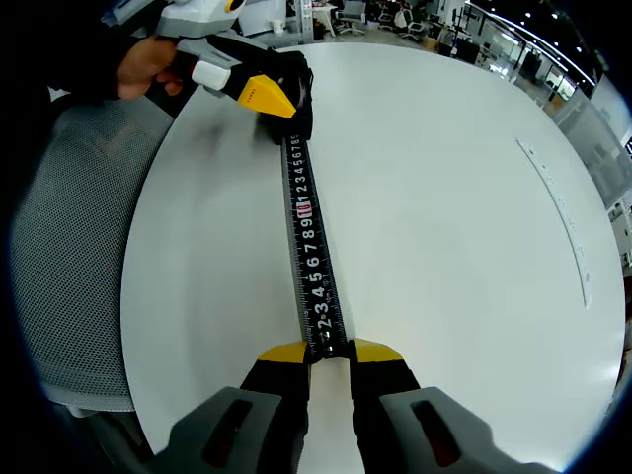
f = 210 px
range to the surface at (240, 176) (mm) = 182
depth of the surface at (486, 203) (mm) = 163
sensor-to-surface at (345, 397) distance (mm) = 111
